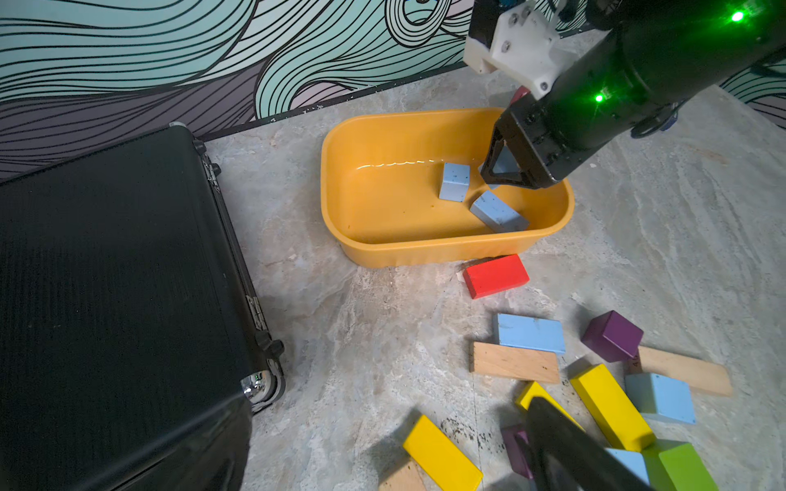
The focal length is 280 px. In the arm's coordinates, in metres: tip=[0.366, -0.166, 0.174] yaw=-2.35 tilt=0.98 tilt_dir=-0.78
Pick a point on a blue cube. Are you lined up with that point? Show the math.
Blue cube: pixel (453, 181)
Going straight down, the gripper lands at: (388, 410)
Error right in the image ≈ 0.075 m
Error up in the image ≈ 0.215 m
Image right, in the arm's axes = (cos(yaw), sin(yaw)) = (cos(-2.35), sin(-2.35)) = (-0.703, -0.711)
Image up, in the arm's axes = (-sin(yaw), cos(yaw)) = (0.711, -0.703)
Move = error right × image right + error up × image up = 0.075 × (-0.703, -0.711) + 0.215 × (0.711, -0.703) = (0.100, -0.204) m
Target = tip + move = (0.366, -0.166) + (0.100, -0.204) = (0.466, -0.370) m
Distance to move = √(0.100² + (-0.204)²) = 0.227 m
Lined up (within 0.02 m)? 0.227 ≥ 0.02, so no
